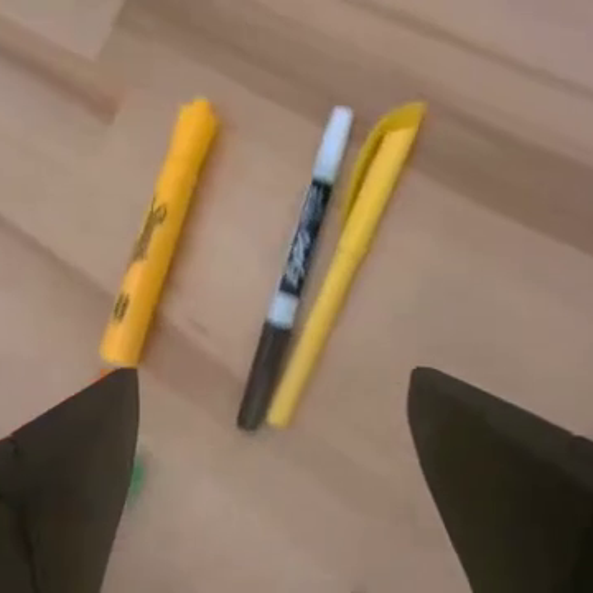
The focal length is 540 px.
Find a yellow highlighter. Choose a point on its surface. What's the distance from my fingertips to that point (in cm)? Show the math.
Where the fingertips would meet: at (279, 391), depth ≈ 10.9 cm
Yellow highlighter: at (391, 139), depth ≈ 20.4 cm
Forward = object depth - fingertip depth = 20.4 - 10.9 = 9.5 cm
Right of the fingertips ≈ 5.2 cm
Down from the fingertips ≈ -8.0 cm
Distance = √(forward² + right² + down²) = √(9.5² + 5.2² + (-8.0)²) = 13.5 cm
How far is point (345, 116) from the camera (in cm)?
21.3
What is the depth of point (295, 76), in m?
0.228
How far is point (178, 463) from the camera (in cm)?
24.3
